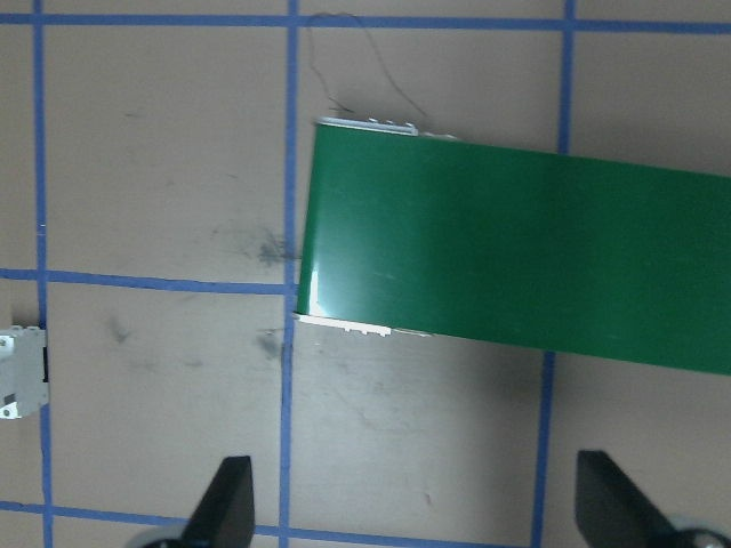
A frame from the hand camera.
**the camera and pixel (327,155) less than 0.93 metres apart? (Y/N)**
Y

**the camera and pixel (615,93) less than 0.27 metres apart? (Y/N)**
N

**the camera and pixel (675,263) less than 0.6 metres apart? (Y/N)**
Y

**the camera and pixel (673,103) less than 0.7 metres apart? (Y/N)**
Y

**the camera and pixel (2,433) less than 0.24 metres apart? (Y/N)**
N

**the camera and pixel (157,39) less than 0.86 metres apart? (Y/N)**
Y

